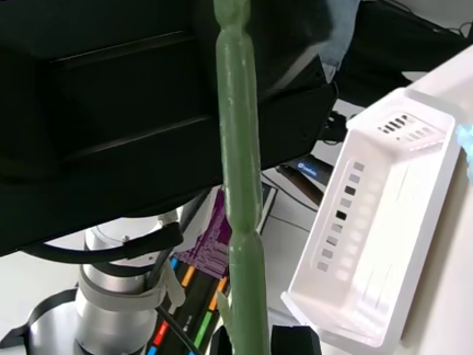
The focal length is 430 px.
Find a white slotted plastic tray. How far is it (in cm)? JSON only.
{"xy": [360, 271], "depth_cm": 76.5}
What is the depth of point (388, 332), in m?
0.528
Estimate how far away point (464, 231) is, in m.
0.529
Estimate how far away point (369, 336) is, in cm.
58.7
